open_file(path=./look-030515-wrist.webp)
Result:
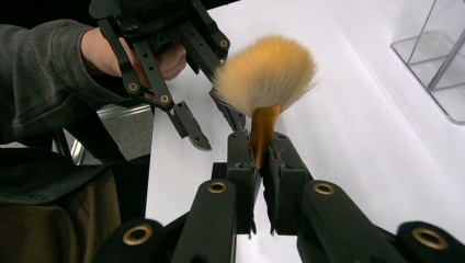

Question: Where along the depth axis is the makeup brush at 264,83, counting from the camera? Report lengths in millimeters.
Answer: 81 mm

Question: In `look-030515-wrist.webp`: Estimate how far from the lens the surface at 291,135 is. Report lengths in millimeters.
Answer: 255 mm

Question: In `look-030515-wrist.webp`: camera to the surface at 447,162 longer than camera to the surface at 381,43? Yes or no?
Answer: no

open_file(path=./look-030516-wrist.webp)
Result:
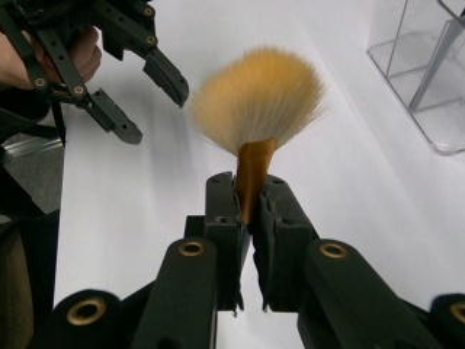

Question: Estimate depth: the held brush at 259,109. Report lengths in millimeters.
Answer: 81 mm

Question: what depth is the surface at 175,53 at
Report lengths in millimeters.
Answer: 359 mm

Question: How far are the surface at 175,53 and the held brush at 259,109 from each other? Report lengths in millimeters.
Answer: 313 mm

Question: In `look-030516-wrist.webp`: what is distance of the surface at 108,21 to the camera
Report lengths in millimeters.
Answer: 214 mm

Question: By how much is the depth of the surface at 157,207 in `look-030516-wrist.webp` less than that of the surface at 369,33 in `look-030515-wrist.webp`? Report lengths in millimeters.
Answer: 49 mm

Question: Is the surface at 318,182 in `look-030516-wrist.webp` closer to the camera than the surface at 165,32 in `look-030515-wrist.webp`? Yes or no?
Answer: no

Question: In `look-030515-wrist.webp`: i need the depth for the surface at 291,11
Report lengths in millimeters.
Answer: 379 mm

